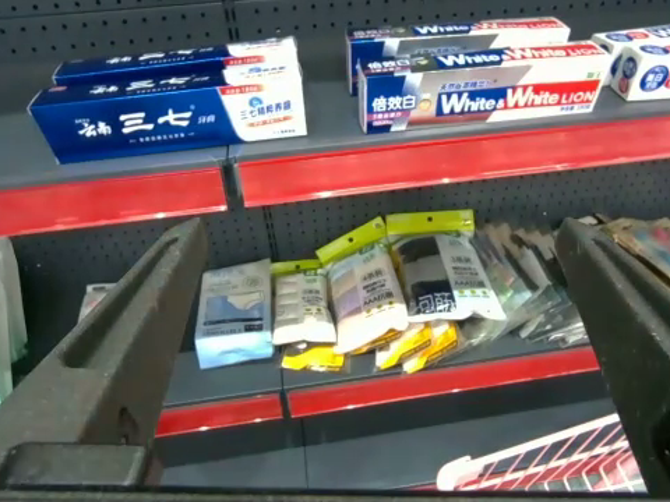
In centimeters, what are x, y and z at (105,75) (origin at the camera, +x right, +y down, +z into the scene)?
(-21.1, -16.1, 42.4)

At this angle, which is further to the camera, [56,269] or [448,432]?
[448,432]

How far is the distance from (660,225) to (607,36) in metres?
0.566

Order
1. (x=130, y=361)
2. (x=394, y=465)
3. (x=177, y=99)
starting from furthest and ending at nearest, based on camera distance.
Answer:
(x=394, y=465) > (x=177, y=99) > (x=130, y=361)

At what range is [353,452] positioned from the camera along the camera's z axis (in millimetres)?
1084

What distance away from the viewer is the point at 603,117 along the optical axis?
435mm

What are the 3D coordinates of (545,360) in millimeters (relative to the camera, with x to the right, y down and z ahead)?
(358, 187, 781)

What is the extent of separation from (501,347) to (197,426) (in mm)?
506

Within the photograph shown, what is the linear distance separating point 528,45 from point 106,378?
0.509 metres

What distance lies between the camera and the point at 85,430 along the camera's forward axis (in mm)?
68

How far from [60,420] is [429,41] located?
18.64 inches

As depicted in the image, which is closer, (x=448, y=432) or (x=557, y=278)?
(x=557, y=278)

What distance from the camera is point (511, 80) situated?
1.348 ft

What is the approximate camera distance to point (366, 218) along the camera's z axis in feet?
2.864

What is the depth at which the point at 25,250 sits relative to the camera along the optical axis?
835 mm

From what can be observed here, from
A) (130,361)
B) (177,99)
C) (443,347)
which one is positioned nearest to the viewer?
(130,361)

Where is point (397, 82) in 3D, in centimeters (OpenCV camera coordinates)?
(5.3, -14.5, 39.4)

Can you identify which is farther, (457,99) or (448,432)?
(448,432)

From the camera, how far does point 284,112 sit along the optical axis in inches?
15.97

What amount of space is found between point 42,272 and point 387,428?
82.4 cm

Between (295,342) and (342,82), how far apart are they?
415 mm

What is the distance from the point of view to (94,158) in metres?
0.410

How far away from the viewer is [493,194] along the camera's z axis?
34.89 inches
